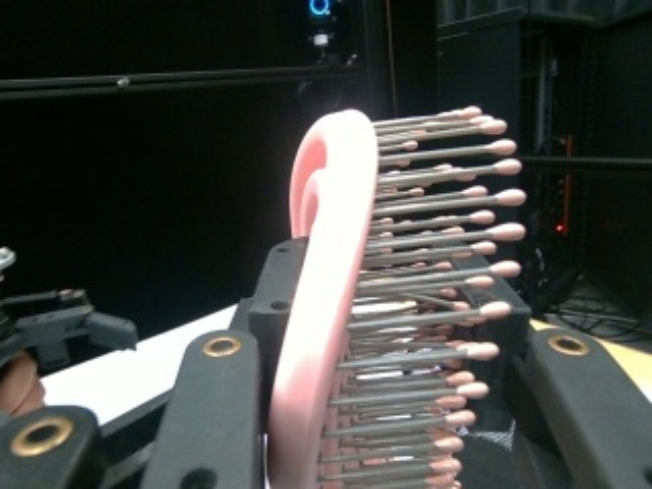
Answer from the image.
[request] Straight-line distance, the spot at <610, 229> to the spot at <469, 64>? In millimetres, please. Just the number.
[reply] 865
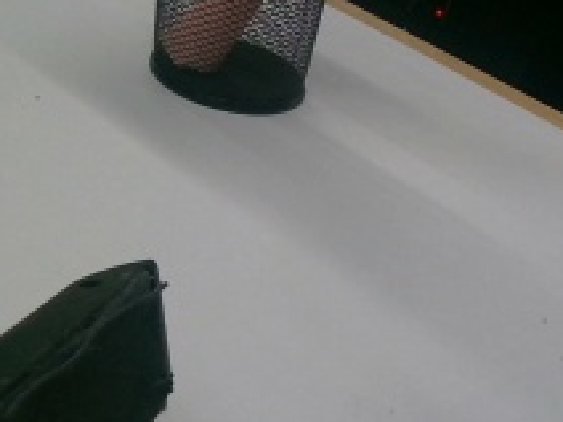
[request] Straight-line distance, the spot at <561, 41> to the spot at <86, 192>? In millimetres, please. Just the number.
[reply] 1678
